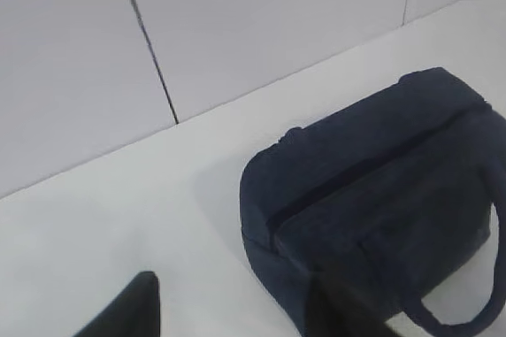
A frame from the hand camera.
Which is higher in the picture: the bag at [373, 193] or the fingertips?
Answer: the bag at [373, 193]
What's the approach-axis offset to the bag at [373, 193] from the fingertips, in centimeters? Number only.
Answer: 19.3
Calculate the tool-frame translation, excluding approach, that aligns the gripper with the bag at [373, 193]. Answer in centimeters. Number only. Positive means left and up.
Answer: -10.5, -4.5
